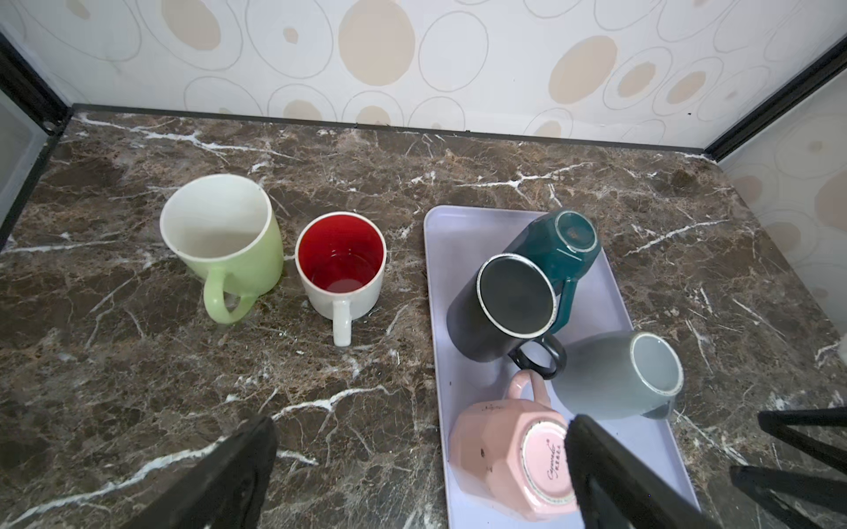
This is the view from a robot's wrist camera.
> Which answer, left or right, is the mistaken side of the gripper where the pale-green mug at 219,226 sits in the camera view?
Right.
> Which border of the image, left or right, is farther from the pale-green mug at 219,226?
Right.
> A person facing the same way as the camera: which side of the pink faceted mug at 507,461 is the pale mug at 339,250 on for them, left or right?
Left.
